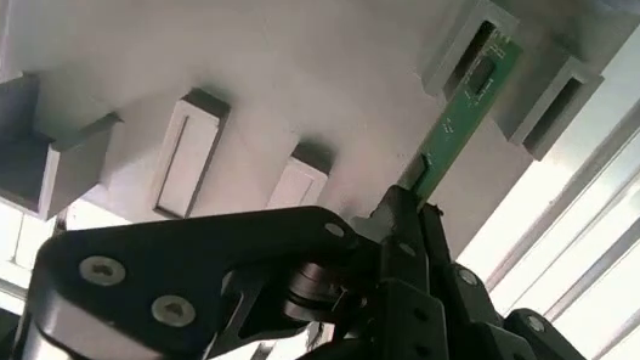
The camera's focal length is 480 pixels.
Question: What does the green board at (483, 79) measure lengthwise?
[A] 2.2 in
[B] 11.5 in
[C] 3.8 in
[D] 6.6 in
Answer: A

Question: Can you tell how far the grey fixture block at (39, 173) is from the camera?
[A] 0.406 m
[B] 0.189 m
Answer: B

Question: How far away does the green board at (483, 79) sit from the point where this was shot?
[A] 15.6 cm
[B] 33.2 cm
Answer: A

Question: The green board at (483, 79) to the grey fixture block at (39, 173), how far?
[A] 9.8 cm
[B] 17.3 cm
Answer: B

